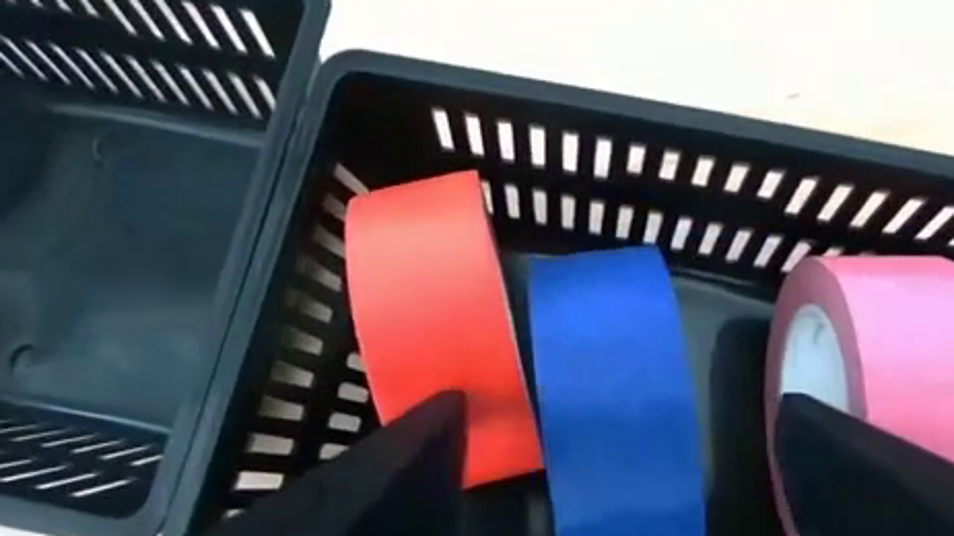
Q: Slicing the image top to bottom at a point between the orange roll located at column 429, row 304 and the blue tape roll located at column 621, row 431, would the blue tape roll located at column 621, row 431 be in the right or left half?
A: Right.
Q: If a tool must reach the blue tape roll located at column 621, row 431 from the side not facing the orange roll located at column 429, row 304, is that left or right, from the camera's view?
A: Right.
